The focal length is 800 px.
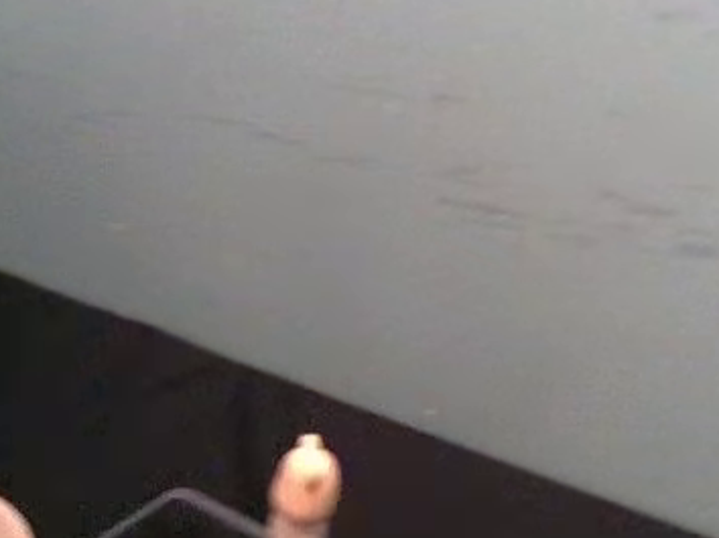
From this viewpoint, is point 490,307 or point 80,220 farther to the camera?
point 80,220

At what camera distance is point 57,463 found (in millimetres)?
480

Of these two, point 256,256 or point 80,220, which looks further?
point 80,220

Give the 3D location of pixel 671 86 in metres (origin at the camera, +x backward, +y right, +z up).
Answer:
(-0.407, 0.156, 0.091)

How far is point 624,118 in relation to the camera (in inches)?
16.66

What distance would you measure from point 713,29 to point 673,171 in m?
0.070

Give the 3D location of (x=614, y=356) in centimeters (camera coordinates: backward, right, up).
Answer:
(-46.1, 14.8, -5.1)

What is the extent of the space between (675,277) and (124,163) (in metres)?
0.413

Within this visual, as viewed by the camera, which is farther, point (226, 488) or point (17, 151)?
point (17, 151)

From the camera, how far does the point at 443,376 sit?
0.526m

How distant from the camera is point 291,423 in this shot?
529 mm

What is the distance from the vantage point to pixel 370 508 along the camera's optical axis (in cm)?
45.6

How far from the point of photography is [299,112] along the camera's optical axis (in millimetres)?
530

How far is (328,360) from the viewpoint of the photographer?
57.4 cm

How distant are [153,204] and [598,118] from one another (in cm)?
34.5

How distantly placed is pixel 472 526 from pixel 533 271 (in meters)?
0.153

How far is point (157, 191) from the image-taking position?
61.8 centimetres
